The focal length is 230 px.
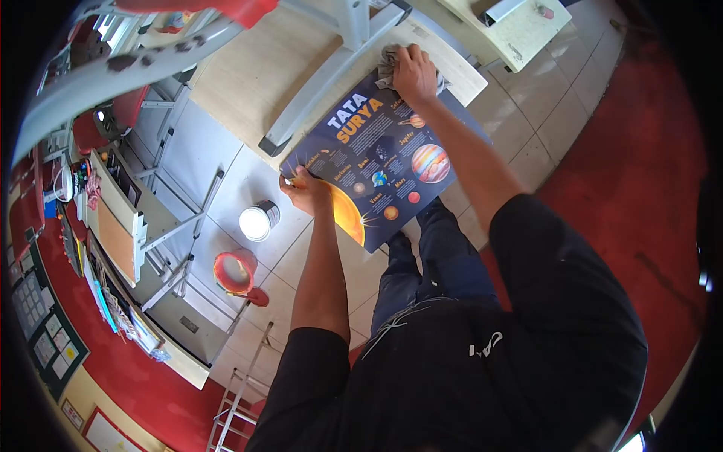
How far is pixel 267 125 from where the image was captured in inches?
18.34

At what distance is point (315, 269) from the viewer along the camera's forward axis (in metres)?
0.379

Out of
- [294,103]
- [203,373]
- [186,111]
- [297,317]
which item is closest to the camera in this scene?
[297,317]

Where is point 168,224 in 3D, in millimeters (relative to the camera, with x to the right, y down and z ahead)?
(-1121, -43, 994)

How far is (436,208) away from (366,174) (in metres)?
0.450

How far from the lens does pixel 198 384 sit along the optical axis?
100.2cm

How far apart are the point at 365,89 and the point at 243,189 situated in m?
0.925

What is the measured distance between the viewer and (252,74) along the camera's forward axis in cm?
41.5

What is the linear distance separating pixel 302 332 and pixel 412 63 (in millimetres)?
498

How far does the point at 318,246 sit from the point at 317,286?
9.3 centimetres

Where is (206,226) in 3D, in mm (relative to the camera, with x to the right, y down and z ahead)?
(-1062, -37, 1324)

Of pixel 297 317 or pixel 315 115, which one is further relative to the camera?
pixel 315 115

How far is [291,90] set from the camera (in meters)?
0.435

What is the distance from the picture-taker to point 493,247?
0.260 m

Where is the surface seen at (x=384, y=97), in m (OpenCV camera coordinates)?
(0.080, -0.477, 0.721)

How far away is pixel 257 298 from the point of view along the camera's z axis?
5.008ft

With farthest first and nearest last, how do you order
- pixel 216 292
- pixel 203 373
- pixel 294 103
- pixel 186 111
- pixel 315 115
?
pixel 216 292 → pixel 186 111 → pixel 203 373 → pixel 315 115 → pixel 294 103

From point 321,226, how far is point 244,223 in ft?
2.630

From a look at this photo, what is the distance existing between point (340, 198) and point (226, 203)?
109.1cm

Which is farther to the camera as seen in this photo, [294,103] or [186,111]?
[186,111]

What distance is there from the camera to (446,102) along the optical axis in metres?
0.421

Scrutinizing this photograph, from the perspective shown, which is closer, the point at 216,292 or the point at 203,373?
the point at 203,373

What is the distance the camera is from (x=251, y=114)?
0.455 meters
